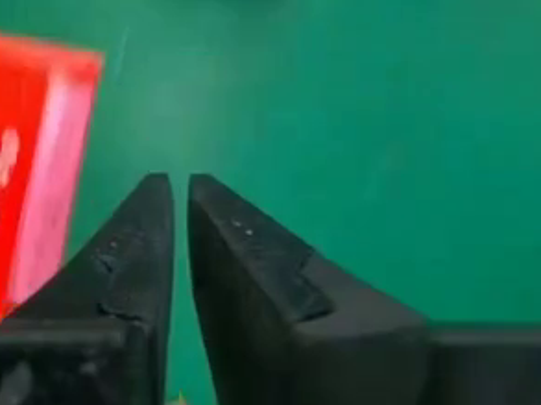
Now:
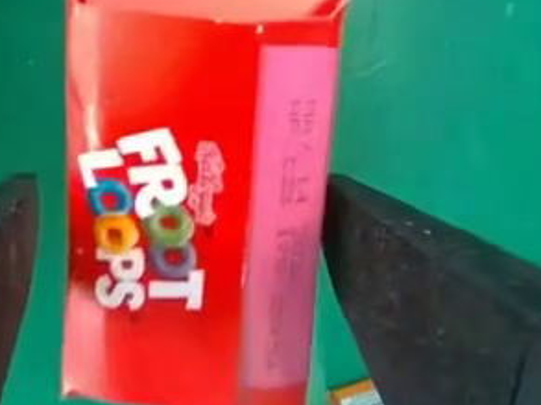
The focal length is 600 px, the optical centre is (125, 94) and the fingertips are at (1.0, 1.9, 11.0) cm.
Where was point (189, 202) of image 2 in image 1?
out of view
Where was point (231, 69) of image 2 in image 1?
[30, 88]
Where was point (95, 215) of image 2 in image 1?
out of view
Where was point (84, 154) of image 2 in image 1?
out of view
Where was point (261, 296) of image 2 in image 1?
[29, 236]
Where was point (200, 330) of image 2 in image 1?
out of view
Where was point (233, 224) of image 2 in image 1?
[18, 186]
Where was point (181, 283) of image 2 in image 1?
out of view
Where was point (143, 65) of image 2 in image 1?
out of view
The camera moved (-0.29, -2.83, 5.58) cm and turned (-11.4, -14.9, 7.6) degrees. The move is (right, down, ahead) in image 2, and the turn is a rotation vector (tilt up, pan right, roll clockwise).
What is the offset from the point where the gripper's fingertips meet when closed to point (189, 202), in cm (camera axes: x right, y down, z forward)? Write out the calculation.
Same point in image 1: out of view, so can't triangulate
Depth: about 9.7 cm
Right of the camera = (x - centre x) * depth / focal length = (189 - 125) * 9.7 / 600 = 1.0 cm
Down from the camera = (y - centre y) * depth / focal length = (202 - 94) * 9.7 / 600 = 1.7 cm
Offset = (right, down, depth) - fingertips = (1.0, 1.7, 9.7) - (1.0, 1.9, 11.0) = (0.0, -0.2, -1.3) cm
Between the fingers? yes
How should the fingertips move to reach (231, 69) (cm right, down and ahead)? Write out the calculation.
Same point in image 1: (30, 88)
Lens distortion: small
Without the rotation = (30, 88) rotated by (11.4, 14.9, -7.6) degrees = (179, -31)
Parallax in y = -31 - 69 = -100 px
Pixels from centre = -31 - 94 = -125 px
Depth = (focal length * move down - pixels from centre * move ahead) / parallax = (600 * (-2.83) - (-125) * 5.58) / (-100) = (-1698 - (-697.5)) / (-100) = -1000.5 / (-100) = 10.0 cm
Right of the camera = (x - centre x) * depth / focal length = (231 - 125) * 10.0 / 600 = 1.8 cm
Down from the camera = (y - centre y) * depth / focal length = (69 - 94) * 10.0 / 600 = -0.4 cm
Offset = (right, down, depth) - fingertips = (1.8, -0.4, 10.0) - (1.0, 1.9, 11.0) = (0.8, -2.3, -1.0) cm
Between the fingers? no
